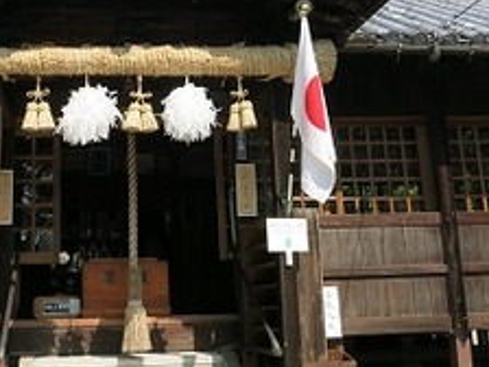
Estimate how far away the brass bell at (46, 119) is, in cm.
780.1
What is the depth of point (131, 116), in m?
7.742
